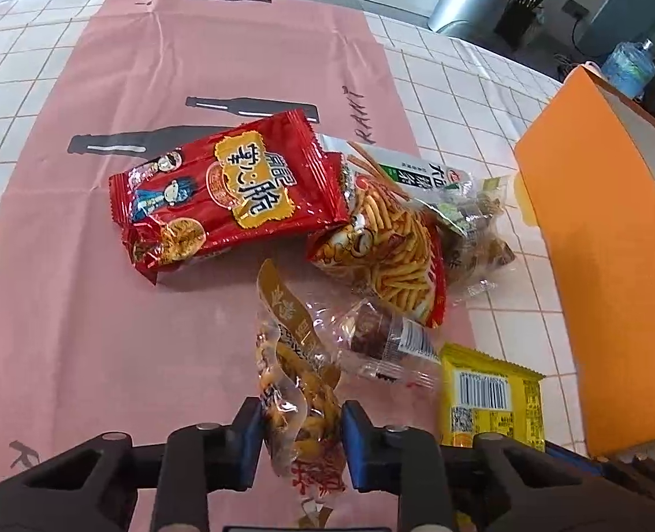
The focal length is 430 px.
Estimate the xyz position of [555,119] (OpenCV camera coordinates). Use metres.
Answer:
(0.201, -0.133, 0.326)

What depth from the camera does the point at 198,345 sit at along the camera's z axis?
200mm

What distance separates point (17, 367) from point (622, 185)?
382 mm

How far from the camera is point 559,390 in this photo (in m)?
0.254

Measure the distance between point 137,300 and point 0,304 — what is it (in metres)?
0.079

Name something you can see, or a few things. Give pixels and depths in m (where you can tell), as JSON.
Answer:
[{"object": "clear-wrapped dark snack", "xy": [380, 341]}, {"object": "red noodle bag", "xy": [219, 190], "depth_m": 0.212}, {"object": "gold-and-clear pouch", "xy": [300, 384]}, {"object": "green-topped bag", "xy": [412, 167], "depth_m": 0.303}, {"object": "pink mat", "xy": [201, 55], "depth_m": 0.325}]

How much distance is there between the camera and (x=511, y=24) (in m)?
1.663

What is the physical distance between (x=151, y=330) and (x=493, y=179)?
0.223 m

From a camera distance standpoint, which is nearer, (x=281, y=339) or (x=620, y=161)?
(x=281, y=339)

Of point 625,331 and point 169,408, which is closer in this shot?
point 169,408

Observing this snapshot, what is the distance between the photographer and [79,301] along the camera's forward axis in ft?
0.626

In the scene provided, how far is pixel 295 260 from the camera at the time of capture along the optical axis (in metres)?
0.240

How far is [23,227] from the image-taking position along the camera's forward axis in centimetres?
20.2

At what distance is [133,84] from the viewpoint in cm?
28.7

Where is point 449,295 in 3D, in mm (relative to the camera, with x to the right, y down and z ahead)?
(76, 17, 262)

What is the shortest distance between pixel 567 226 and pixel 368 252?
0.193m

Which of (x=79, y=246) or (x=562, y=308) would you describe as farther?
(x=562, y=308)

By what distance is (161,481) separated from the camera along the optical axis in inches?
2.75
